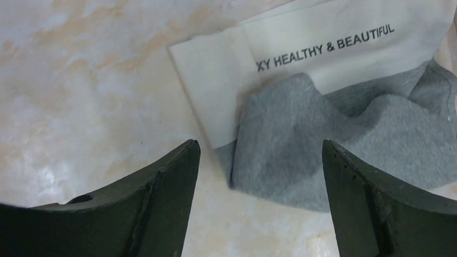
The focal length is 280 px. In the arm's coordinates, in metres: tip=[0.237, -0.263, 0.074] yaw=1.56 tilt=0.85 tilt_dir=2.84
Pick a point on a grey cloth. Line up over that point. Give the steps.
Grey cloth: pixel (384, 116)
Where the gripper would land: (241, 137)
Gap right in the picture: about 0.101 m
Gap up in the picture: about 0.013 m
Picture right, in the arm's axes = (cos(yaw), sin(yaw)) = (cos(1.56), sin(1.56)) = (0.011, 1.000)
Picture up, in the arm's axes = (-sin(yaw), cos(yaw)) = (-1.000, 0.011)
Move = gap right * picture right + gap up * picture up = 0.101 * (0.011, 1.000) + 0.013 * (-1.000, 0.011) = (-0.012, 0.101) m
Target = tip + move = (0.237, -0.263) + (-0.012, 0.101) = (0.225, -0.162) m
Distance to move = sqrt((-0.012)^2 + 0.101^2) = 0.102 m
Lined up to begin with (within 0.02 m)? 0.102 >= 0.02, so no
